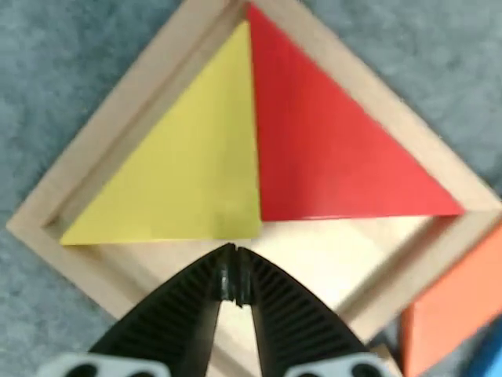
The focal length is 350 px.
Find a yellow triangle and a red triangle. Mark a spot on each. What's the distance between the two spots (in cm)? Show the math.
Yellow triangle: at (187, 184), depth ≈ 11.5 cm
Red triangle: at (330, 164), depth ≈ 11.3 cm
Gap in the image plane ≈ 4.7 cm
Depth gap = 11.5 − 11.3 = 0.2 cm
Total distance = √(gap in the image plane² + depth gap²) = √(4.7² + 0.2²) = 4.7 cm
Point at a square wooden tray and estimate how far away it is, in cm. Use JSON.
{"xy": [366, 266], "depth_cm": 12.7}
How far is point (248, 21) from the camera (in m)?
0.107
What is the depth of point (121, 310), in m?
0.125
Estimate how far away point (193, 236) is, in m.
0.118
